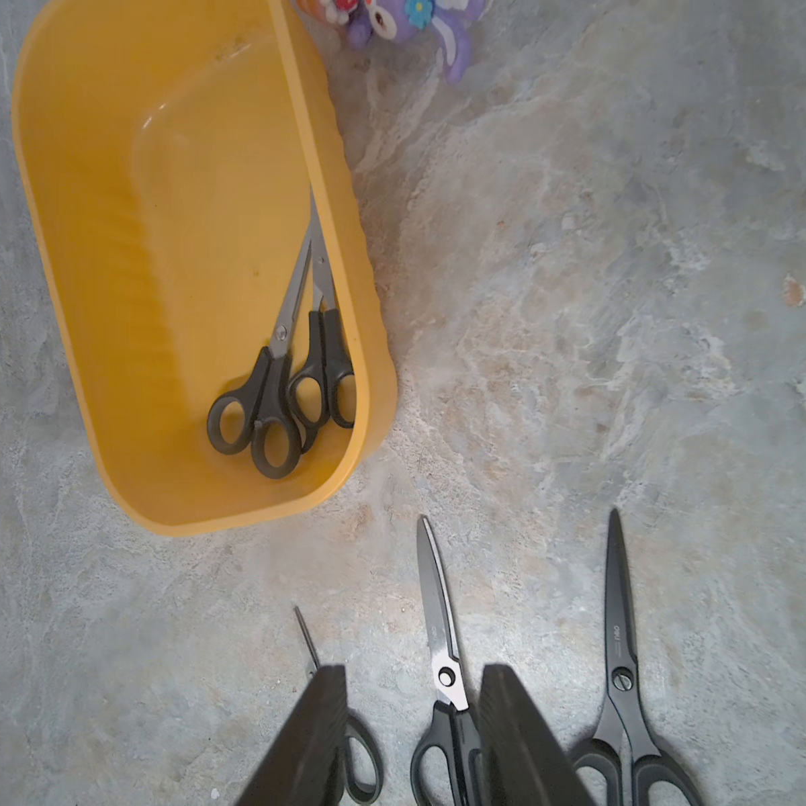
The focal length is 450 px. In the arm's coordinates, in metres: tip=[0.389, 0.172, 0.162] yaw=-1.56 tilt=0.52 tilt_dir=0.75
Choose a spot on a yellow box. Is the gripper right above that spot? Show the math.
Yellow box: pixel (178, 141)
Spot straight below the gripper: (519, 506)
Offset right in the picture ≈ -0.208 m
Offset up in the picture ≈ 0.195 m
Picture right, in the arm's axes = (cos(yaw), sin(yaw)) = (cos(-1.56), sin(-1.56)) = (0.011, -1.000)
Picture up, in the arm's axes = (-sin(yaw), cos(yaw)) = (1.000, 0.011)
Move = offset right × picture right + offset up × picture up = -0.208 × (0.011, -1.000) + 0.195 × (1.000, 0.011) = (0.193, 0.210) m
New position = tip + move = (0.389, 0.172) + (0.193, 0.210) = (0.582, 0.382) m
Length of the move = √(0.193² + 0.210²) = 0.285 m
Lined up (within 0.02 m)? 0.285 ≥ 0.02, so no
